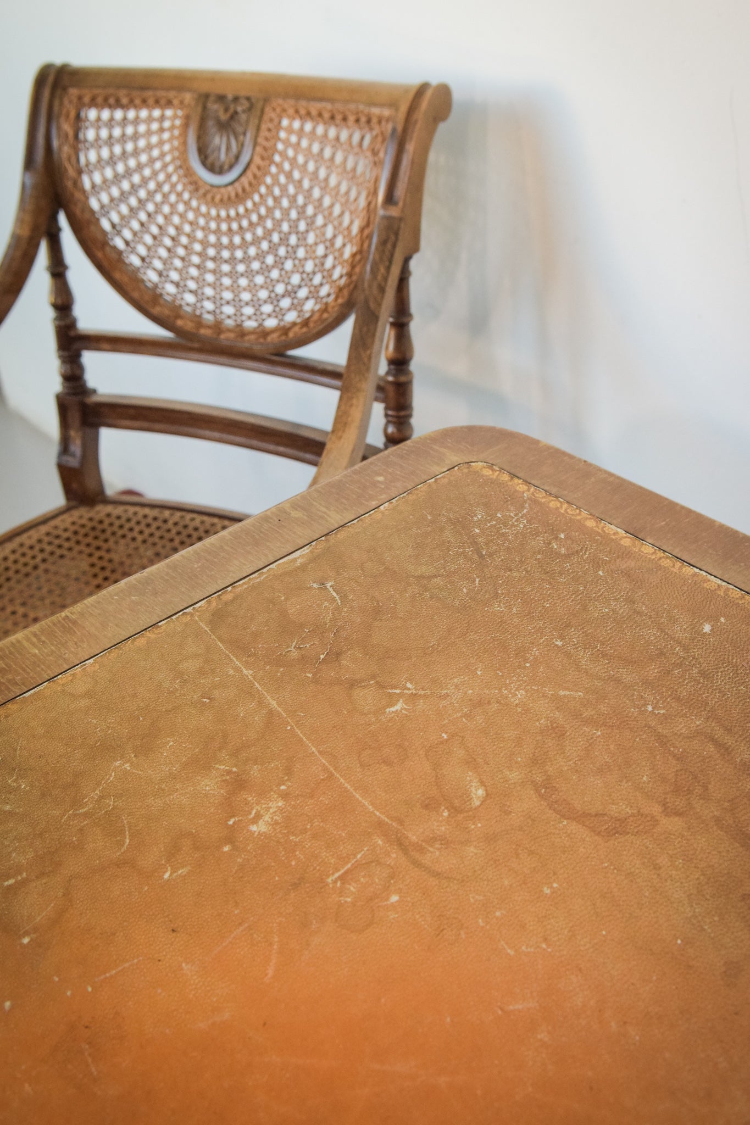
Input: how long is the chair horizontal rail located at (218, 356) actually, not in the image
Tell me briefly.
Output: About 0.37 metres, I think.
Input: Do you know how wide the turned wooden spindle located at (73, 388) is? Tell me briefly.
Output: Roughly 0.04 metres.
Input: Camera-to-turned wooden spindle located at (73, 388) range? Tell me briefly.
Output: 1.74 metres or so.
Input: Give me the longest visible dimension of the turned wooden spindle located at (73, 388). Tell me briefly.
Output: Maybe 0.36 metres.
